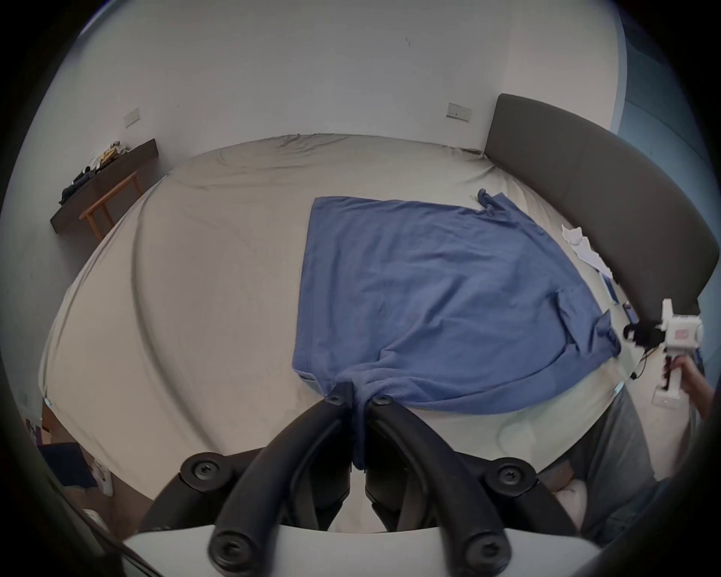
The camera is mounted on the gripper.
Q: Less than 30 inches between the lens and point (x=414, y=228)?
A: Yes
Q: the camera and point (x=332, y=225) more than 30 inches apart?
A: No
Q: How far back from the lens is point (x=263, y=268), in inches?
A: 12.9
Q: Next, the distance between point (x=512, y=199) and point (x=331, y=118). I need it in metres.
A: 1.041
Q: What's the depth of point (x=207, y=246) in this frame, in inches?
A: 14.1
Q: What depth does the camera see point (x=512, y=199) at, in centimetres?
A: 64.4
